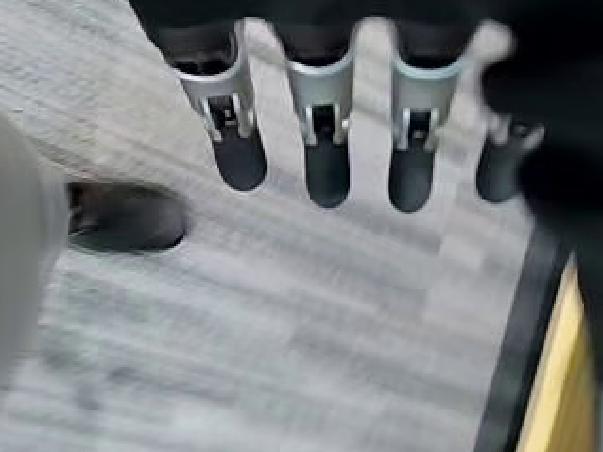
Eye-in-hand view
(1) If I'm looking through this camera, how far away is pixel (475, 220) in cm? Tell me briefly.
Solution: The depth of pixel (475, 220) is 69.6 centimetres.
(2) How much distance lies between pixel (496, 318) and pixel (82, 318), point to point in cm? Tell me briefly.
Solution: Straight-line distance, pixel (496, 318) to pixel (82, 318): 45.2 centimetres.
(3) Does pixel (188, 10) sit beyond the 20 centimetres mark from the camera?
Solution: nope
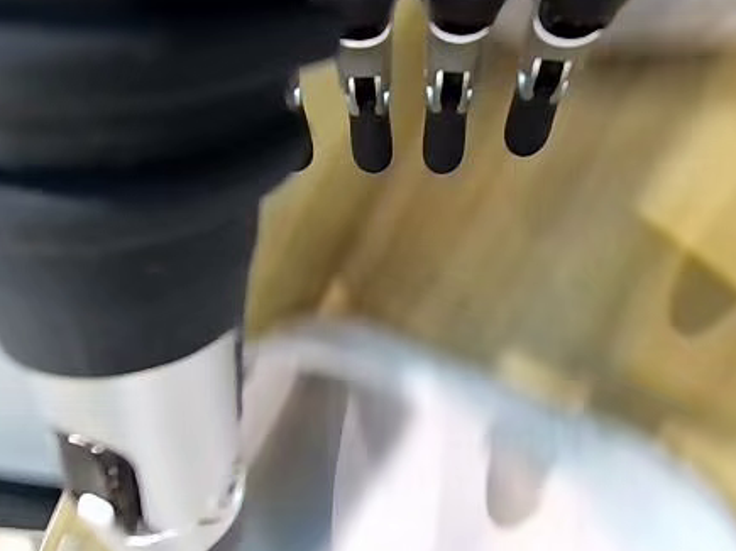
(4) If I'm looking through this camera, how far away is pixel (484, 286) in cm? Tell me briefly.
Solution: The depth of pixel (484, 286) is 16.6 centimetres.
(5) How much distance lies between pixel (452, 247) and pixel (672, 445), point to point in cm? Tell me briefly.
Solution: Straight-line distance, pixel (452, 247) to pixel (672, 445): 8.4 centimetres.
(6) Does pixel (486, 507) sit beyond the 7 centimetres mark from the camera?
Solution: yep
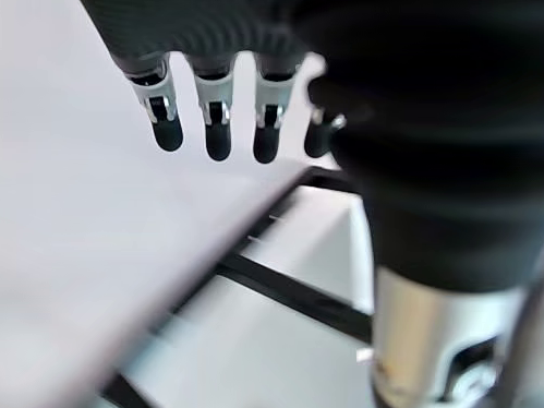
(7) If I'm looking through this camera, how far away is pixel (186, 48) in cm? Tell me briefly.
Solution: The depth of pixel (186, 48) is 7.1 centimetres.
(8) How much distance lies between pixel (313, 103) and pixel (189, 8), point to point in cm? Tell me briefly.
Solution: Straight-line distance, pixel (313, 103) to pixel (189, 8): 2.7 centimetres.
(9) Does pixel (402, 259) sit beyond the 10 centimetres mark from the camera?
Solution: nope
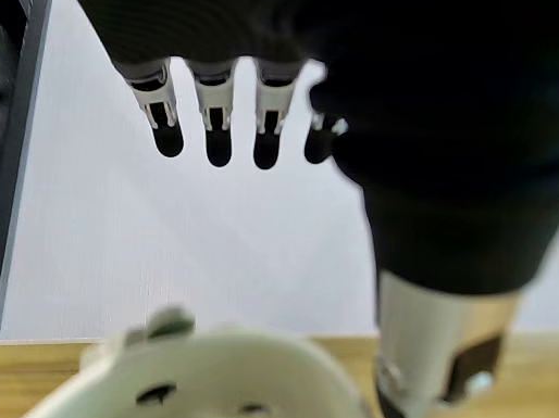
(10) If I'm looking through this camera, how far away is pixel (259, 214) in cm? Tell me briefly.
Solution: The depth of pixel (259, 214) is 18.3 centimetres.
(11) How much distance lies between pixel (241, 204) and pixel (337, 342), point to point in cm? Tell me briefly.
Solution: Straight-line distance, pixel (241, 204) to pixel (337, 342): 9.1 centimetres.
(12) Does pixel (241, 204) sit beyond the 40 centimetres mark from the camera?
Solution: nope
